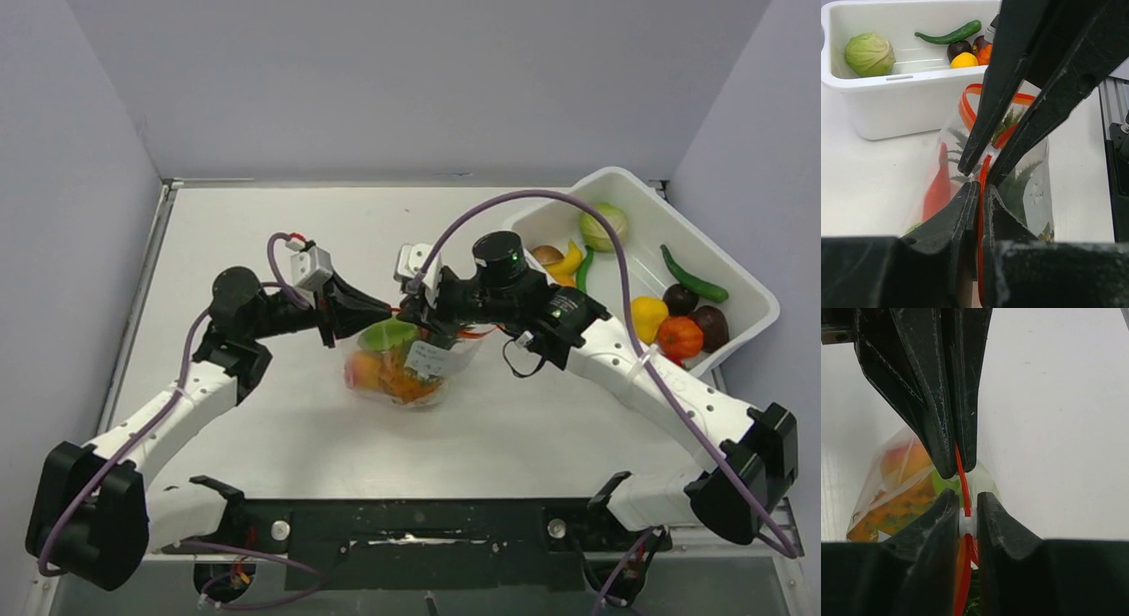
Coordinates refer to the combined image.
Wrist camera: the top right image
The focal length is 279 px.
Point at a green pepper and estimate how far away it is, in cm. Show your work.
Location: (958, 36)
Opposite edges: (923, 40), (980, 28)
Span in pixels = sqrt((980 - 923)**2 + (40 - 28)**2) = 58 px
True span ~ 14.4 cm
Distance from the camera = focal length * true span / span in pixels = 279 * 14.4 / 58 = 69.3 cm
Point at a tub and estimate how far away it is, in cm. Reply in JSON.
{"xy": [908, 109], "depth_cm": 46.6}
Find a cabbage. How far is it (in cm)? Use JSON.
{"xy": [869, 54], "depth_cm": 56.9}
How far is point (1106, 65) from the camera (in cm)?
12.1
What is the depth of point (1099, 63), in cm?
12.1
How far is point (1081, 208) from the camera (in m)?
0.468
